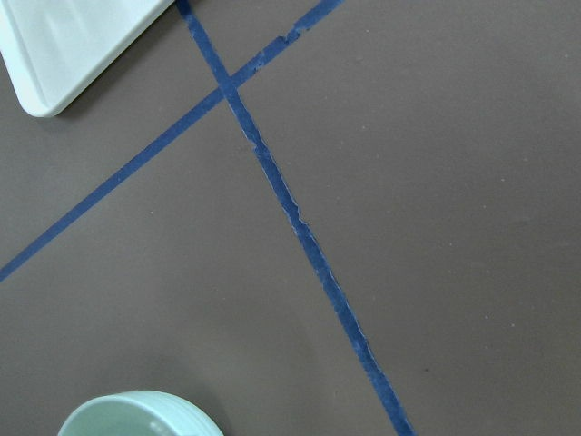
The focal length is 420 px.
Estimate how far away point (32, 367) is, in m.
0.365
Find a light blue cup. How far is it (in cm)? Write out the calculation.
Location: (166, 415)
Opposite edges: (73, 413), (203, 413)
Apparent size = 203 − 73 = 130 px
True size ≈ 8.0 cm
Distance from the camera = focal length × true size ÷ apparent size = 420 × 8.0 ÷ 130 = 25.8 cm
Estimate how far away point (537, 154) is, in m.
0.210
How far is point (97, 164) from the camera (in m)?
0.334
